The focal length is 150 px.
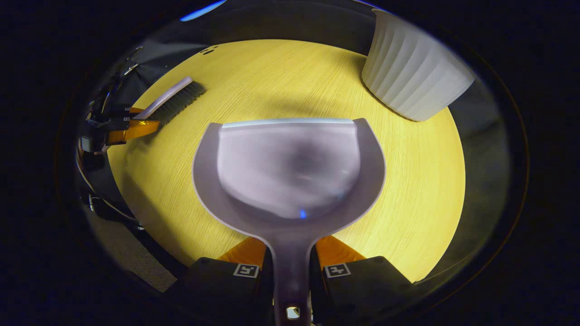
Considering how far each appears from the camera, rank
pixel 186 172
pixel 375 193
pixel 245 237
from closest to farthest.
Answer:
pixel 375 193 < pixel 245 237 < pixel 186 172

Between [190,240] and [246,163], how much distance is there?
0.520 ft

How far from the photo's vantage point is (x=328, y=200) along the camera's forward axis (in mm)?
153

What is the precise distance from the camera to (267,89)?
0.716 feet

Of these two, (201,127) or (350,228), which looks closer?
(350,228)

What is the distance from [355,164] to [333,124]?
0.201 ft

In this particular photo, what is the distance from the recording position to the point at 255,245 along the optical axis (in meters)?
0.102

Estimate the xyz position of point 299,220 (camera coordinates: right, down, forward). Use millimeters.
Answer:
(9, 66, 144)

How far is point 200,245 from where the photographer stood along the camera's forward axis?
0.143 metres

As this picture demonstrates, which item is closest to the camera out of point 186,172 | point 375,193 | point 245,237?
point 375,193

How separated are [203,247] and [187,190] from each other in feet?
0.317

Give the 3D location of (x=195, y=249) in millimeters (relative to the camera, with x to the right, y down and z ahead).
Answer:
(-137, 135, 140)

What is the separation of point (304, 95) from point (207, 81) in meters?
0.245

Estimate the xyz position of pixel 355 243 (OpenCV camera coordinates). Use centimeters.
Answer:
(8.0, 10.8, 14.3)

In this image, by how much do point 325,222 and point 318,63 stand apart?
1.165 ft

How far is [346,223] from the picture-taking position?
109 mm

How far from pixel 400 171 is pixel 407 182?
2.3cm

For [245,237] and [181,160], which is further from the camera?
[181,160]

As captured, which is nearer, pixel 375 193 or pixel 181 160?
pixel 375 193

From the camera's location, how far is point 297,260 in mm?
89

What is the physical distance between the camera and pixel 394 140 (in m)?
0.183

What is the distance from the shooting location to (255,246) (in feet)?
0.331

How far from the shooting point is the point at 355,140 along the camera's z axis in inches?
6.60
